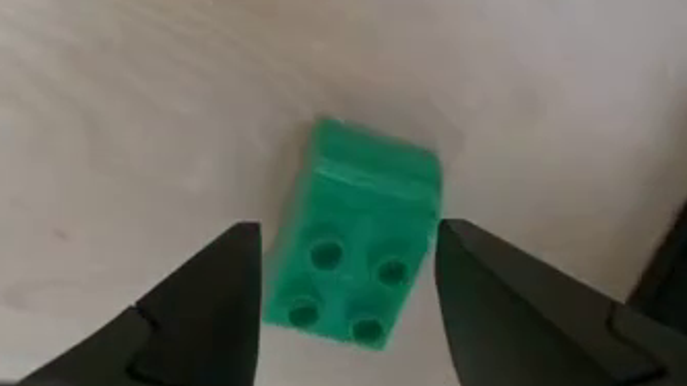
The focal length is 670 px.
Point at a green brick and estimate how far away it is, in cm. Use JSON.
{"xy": [353, 254], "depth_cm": 15.5}
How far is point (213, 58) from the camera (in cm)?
15.8
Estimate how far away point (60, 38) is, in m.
0.154
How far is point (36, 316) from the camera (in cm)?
17.7
